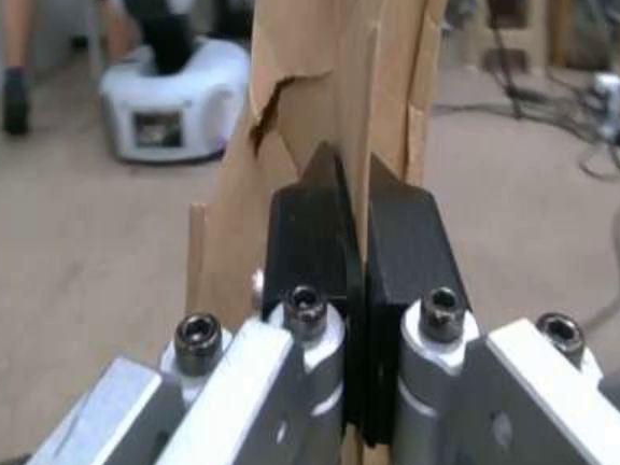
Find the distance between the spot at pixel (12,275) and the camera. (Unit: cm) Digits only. 121.1
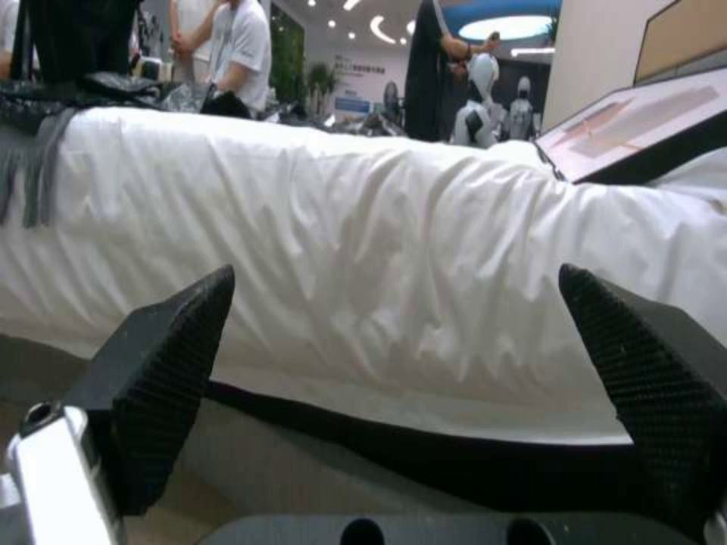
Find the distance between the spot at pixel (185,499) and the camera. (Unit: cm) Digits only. 67.5
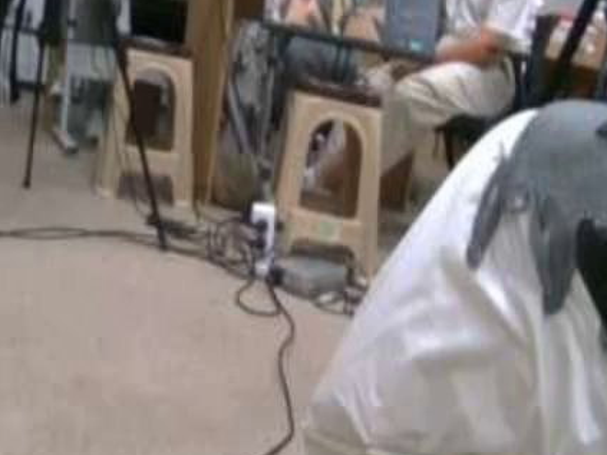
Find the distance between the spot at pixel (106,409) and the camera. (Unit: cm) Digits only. 118.8
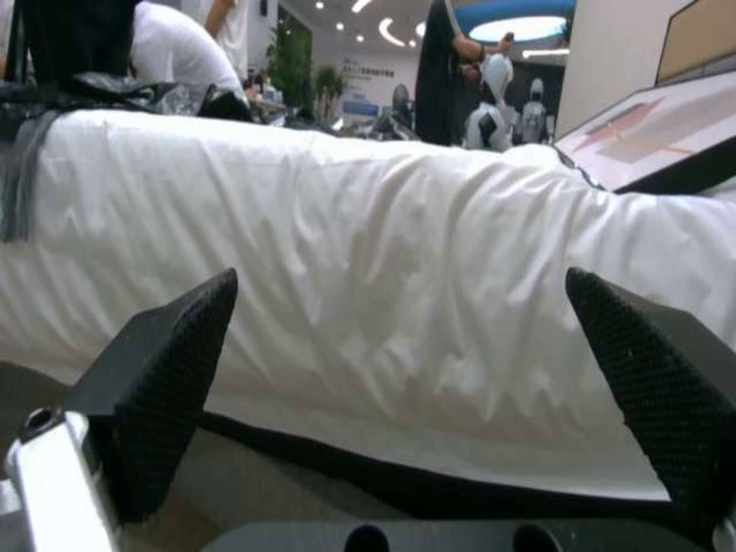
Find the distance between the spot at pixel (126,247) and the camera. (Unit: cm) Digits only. 47.1
